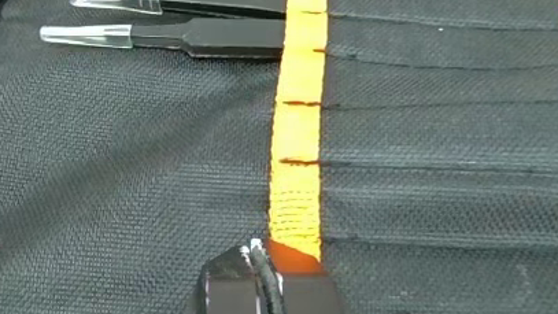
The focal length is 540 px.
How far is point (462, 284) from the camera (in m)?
0.098
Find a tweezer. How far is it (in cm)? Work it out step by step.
Location: (202, 36)
Edges: (40, 34), (282, 39)
Size in pixels = √((282 − 40)² + (39 − 34)²) = 242 px
True size ≈ 6.2 cm
Distance from the camera = focal length × true size / size in pixels = 540 × 6.2 / 242 = 13.8 cm
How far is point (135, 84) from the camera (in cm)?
13.2
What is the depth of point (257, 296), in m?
0.078
